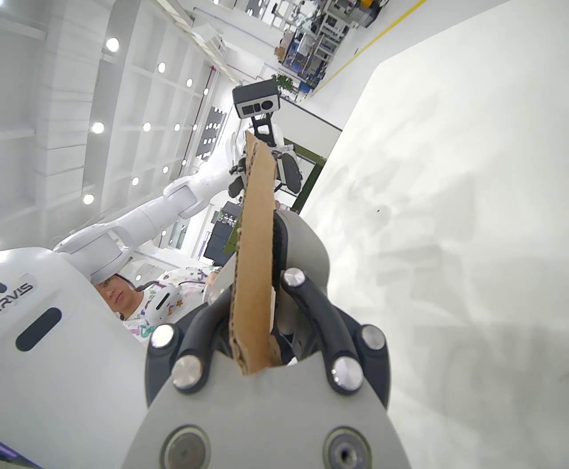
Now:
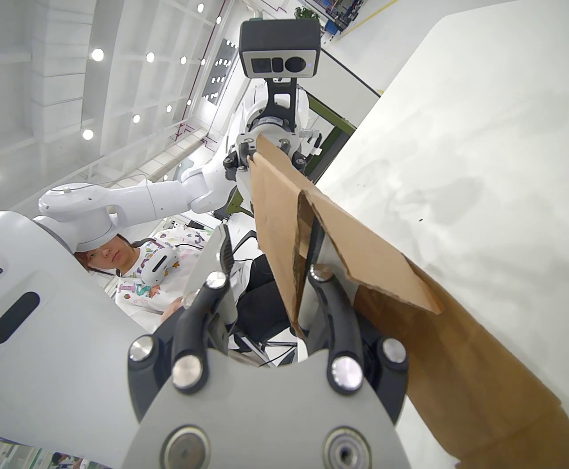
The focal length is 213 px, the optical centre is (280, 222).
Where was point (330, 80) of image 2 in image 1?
[307, 128]
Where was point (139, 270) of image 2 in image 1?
[143, 311]
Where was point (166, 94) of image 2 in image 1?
[162, 157]
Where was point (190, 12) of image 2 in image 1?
[180, 87]
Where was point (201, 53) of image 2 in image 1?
[193, 120]
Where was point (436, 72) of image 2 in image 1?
[376, 103]
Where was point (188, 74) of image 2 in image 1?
[182, 138]
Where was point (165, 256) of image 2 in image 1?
[168, 294]
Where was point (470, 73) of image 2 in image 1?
[397, 98]
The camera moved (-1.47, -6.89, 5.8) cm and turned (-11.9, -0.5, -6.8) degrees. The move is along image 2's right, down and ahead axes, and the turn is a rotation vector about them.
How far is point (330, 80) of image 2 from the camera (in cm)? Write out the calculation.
In image 1: (307, 128)
Lens distortion: small
With the camera's turn undone = (307, 128) rotated by (11.9, 0.5, 6.8) degrees = (328, 74)
Disparity in y = 74 - 80 = -6 px, too small to triangulate
Depth ≈ 127.1 cm
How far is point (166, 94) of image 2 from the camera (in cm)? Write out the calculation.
In image 1: (162, 157)
Lens distortion: small
With the camera's turn undone = (162, 157) rotated by (11.9, 0.5, 6.8) degrees = (165, 90)
Disparity in y = 90 - 94 = -4 px, too small to triangulate
Depth ≈ 556.3 cm
